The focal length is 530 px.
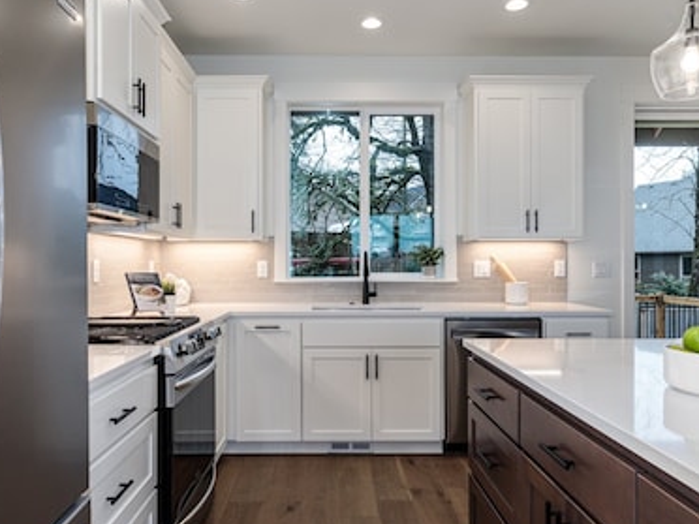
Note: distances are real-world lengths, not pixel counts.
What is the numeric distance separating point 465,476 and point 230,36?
3.11 meters

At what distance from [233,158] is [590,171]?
2.58m

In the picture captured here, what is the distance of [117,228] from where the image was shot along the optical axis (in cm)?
256

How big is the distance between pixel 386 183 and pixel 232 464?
2.23m

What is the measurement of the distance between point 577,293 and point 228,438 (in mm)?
2671

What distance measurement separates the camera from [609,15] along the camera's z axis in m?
3.33

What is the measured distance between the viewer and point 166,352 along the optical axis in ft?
6.29

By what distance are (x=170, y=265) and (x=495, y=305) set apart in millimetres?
2315

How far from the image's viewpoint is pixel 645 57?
12.9ft

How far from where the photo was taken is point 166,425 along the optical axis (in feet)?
6.32

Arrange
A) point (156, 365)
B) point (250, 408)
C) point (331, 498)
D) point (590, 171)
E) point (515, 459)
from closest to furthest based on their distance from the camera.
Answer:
point (515, 459) < point (156, 365) < point (331, 498) < point (250, 408) < point (590, 171)

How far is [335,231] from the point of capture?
3.98 metres

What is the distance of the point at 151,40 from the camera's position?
259 cm

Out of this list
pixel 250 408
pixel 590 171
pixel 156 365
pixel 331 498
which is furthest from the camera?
pixel 590 171

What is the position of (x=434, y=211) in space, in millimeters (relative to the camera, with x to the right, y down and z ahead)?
(637, -382, 4016)

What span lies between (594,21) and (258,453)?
347 cm

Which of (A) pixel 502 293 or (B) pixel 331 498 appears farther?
(A) pixel 502 293

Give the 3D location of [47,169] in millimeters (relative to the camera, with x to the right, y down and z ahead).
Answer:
(-562, -171, 972)

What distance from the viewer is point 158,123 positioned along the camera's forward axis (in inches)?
106

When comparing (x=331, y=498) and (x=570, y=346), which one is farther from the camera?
(x=331, y=498)

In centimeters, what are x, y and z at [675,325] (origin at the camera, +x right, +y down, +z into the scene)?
(247, 48, 413)

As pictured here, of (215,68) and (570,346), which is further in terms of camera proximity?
(215,68)

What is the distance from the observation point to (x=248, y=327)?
3.30 meters
